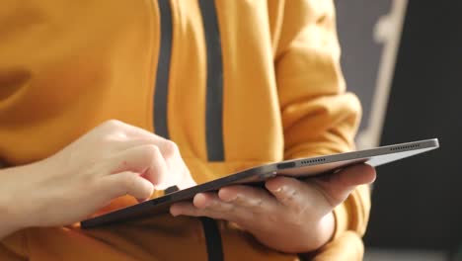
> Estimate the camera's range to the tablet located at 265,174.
About 71.4 centimetres
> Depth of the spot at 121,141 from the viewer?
About 79.3 centimetres
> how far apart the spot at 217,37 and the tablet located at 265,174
About 27.0 centimetres
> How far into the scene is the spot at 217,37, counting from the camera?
About 94.6 centimetres
